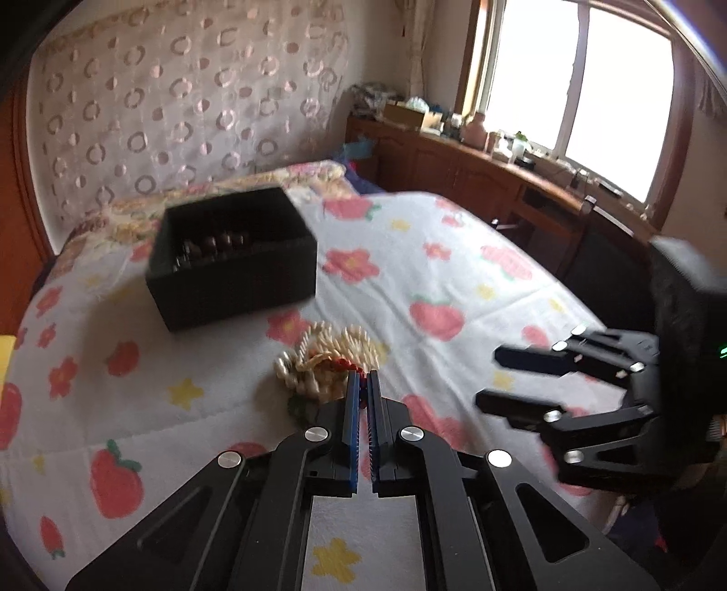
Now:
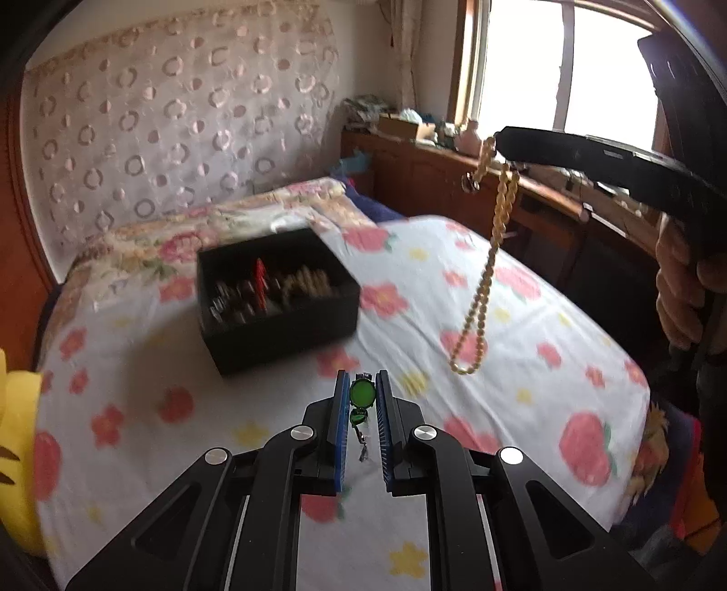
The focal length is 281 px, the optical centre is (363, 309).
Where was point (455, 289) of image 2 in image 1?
[435, 262]
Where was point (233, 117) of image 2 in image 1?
[238, 98]
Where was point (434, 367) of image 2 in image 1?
[397, 337]
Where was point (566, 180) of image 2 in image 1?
[572, 178]
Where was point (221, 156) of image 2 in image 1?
[224, 136]
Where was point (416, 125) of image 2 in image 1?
[422, 114]
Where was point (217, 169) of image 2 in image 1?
[220, 149]
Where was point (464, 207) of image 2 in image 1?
[466, 197]
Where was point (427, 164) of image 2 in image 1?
[431, 153]
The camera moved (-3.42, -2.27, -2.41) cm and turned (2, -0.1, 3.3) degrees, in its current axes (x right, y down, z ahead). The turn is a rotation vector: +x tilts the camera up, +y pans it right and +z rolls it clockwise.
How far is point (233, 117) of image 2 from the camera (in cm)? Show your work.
Match in image 1: (238, 98)
Lens distortion: too large to triangulate
Estimated depth ≈ 141.0 cm
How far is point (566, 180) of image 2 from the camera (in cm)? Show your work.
Match in image 1: (572, 178)
Lens distortion: too large to triangulate
Estimated depth ≈ 109.9 cm
